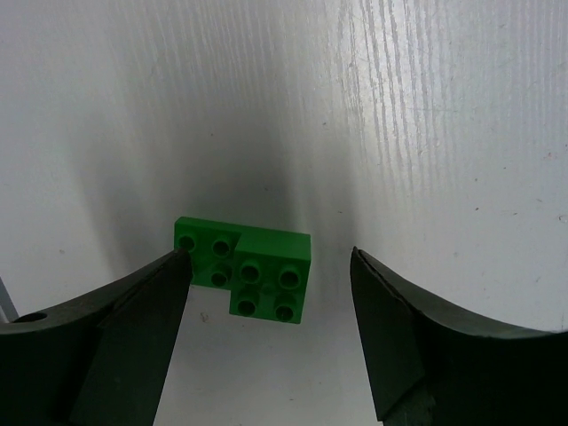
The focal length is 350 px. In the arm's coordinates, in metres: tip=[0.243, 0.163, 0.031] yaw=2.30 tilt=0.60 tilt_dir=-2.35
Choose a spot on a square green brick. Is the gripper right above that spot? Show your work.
Square green brick: at (261, 264)
Spot straight below the gripper: (269, 256)
Offset right in the image ≈ -0.004 m
Offset up in the image ≈ 0.001 m
Image right, in the arm's axes = (cos(yaw), sin(yaw)) = (cos(2.30), sin(2.30)) = (-0.666, 0.746)
Image up, in the arm's axes = (-sin(yaw), cos(yaw)) = (-0.746, -0.666)
Move = offset right * image right + offset up * image up = -0.004 * (-0.666, 0.746) + 0.001 * (-0.746, -0.666) = (0.002, -0.004) m
Goal = tip + move = (0.243, 0.163) + (0.002, -0.004) = (0.245, 0.159) m
Distance to move = sqrt(0.002^2 + (-0.004)^2) = 0.004 m
Lined up (within 0.02 m)? 0.004 < 0.02, so yes
